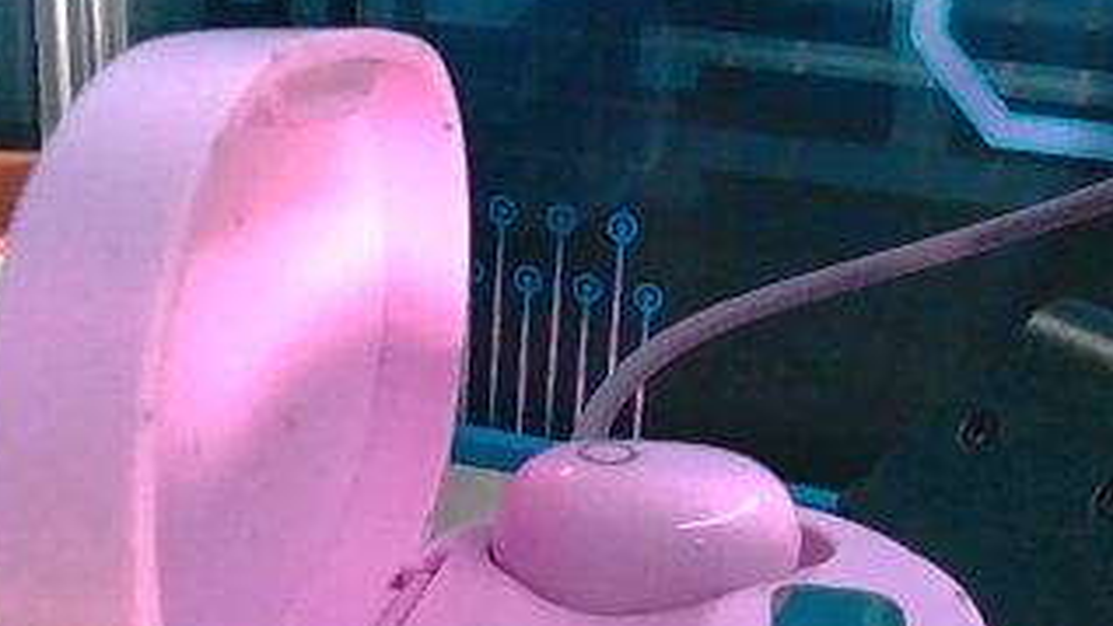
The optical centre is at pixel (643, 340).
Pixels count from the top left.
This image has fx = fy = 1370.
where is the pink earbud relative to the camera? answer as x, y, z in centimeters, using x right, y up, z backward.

(-0.2, -1.2, -8.7)

